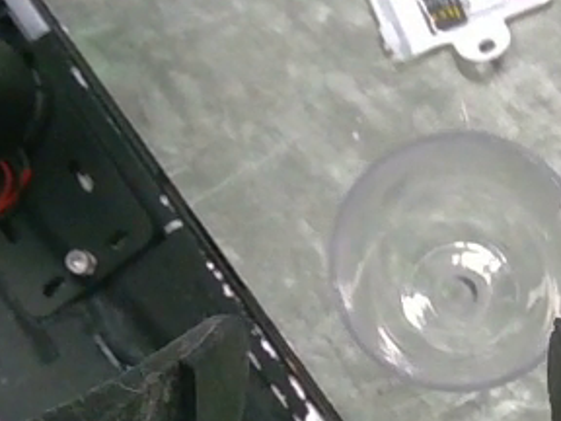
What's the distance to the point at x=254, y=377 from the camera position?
Estimated at 38.3 centimetres.
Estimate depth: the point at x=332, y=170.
Maybe 39.2 centimetres.
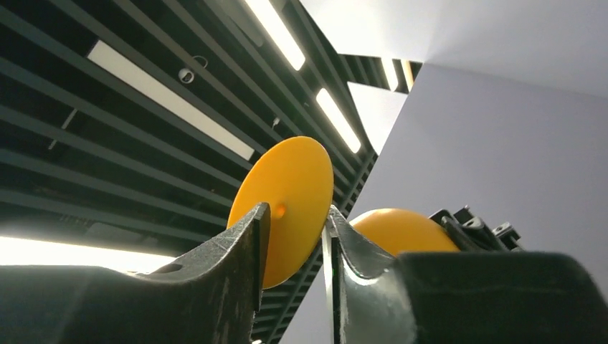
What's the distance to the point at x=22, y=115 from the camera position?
Estimated at 119.4 centimetres.
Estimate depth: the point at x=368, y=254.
Maybe 8.2 centimetres.
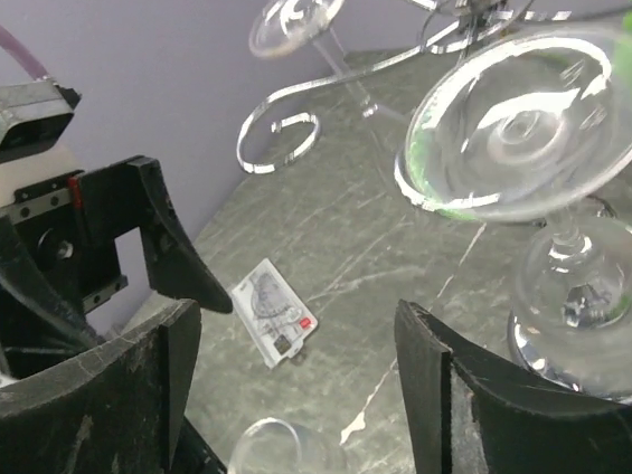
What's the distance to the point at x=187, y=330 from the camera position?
Estimated at 13.2 centimetres.
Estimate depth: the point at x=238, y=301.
Maybe 70.5 centimetres.
